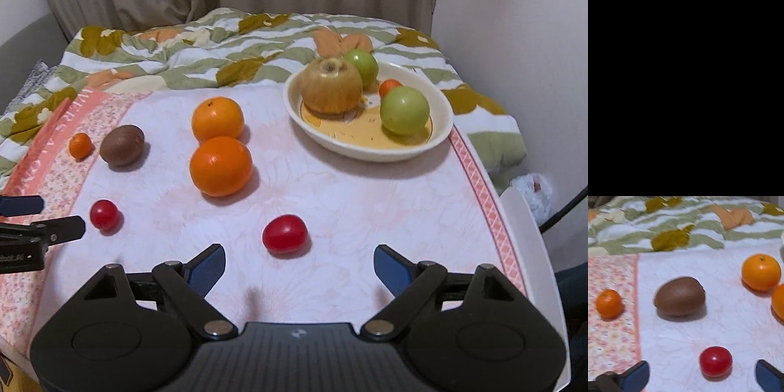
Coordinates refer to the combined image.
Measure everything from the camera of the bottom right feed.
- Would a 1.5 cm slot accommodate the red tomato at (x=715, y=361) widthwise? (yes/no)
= No.
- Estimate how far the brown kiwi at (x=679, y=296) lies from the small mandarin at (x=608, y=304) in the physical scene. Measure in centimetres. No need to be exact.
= 9
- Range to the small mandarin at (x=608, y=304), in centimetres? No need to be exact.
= 24
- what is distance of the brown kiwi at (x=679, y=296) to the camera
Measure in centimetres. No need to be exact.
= 24
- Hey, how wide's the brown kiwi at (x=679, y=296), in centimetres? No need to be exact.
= 6
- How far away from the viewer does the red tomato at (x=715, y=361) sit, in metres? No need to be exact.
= 0.19
